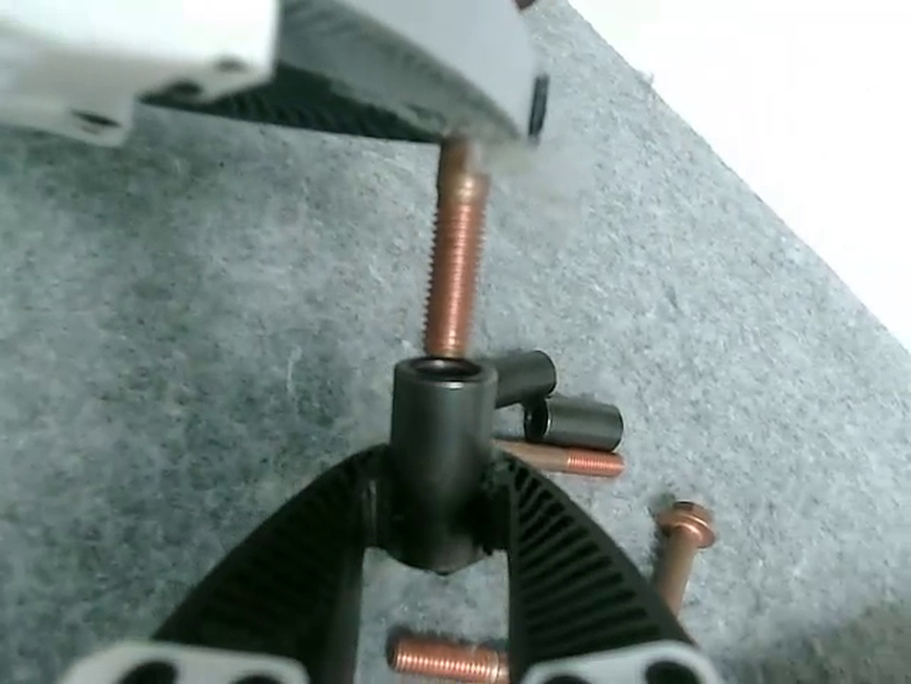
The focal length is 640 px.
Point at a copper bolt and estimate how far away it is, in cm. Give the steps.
Pixel: (685, 520)
Opposite edges: (684, 593), (686, 502)
Apparent size = √((686 - 684)² + (593 - 502)²) = 91 px
Real size ≈ 3.1 cm
Depth = focal length · real size / apparent size = 640 · 3.1 / 91 = 21.8 cm
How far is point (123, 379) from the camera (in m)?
0.178
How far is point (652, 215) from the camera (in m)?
0.357
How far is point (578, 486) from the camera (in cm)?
22.9
